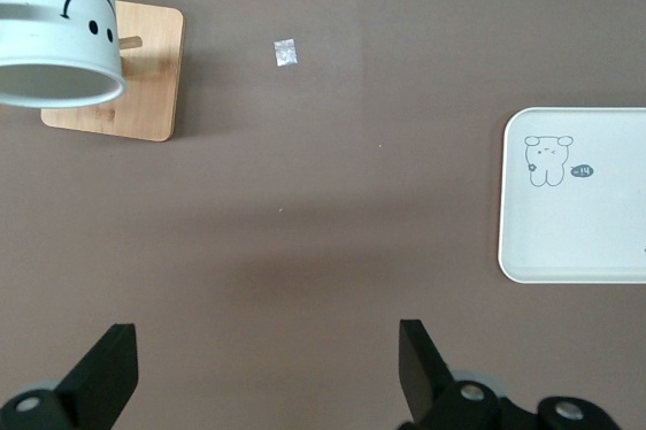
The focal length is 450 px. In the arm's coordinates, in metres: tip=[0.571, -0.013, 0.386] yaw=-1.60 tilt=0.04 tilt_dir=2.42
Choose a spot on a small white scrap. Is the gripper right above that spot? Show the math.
Small white scrap: pixel (286, 54)
Where the gripper would land: (298, 176)
Offset right in the picture: about -0.012 m
Offset up in the picture: about 0.150 m
Picture right, in the arm's axes = (cos(yaw), sin(yaw)) = (cos(-1.60), sin(-1.60)) = (-0.029, -1.000)
Picture up, in the arm's axes = (-sin(yaw), cos(yaw)) = (1.000, -0.029)
Move = offset right * picture right + offset up * picture up = -0.012 * (-0.029, -1.000) + 0.150 * (1.000, -0.029) = (0.150, 0.008) m
Goal = tip + move = (0.571, -0.013) + (0.150, 0.008) = (0.721, -0.005) m
Length of the move = sqrt(0.150^2 + 0.008^2) = 0.150 m
Lined up (within 0.02 m)? 0.150 >= 0.02, so no
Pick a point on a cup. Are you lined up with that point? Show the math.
Cup: pixel (44, 21)
Where the gripper would land: (298, 176)
Offset right in the picture: about -0.139 m
Offset up in the picture: about 0.136 m
Picture right, in the arm's axes = (cos(yaw), sin(yaw)) = (cos(-1.60), sin(-1.60)) = (-0.029, -1.000)
Picture up, in the arm's axes = (-sin(yaw), cos(yaw)) = (1.000, -0.029)
Move = offset right * picture right + offset up * picture up = -0.139 * (-0.029, -1.000) + 0.136 * (1.000, -0.029) = (0.140, 0.135) m
Goal = tip + move = (0.571, -0.013) + (0.140, 0.135) = (0.711, 0.122) m
Length of the move = sqrt(0.140^2 + 0.135^2) = 0.194 m
Lined up (within 0.02 m)? 0.194 >= 0.02, so no
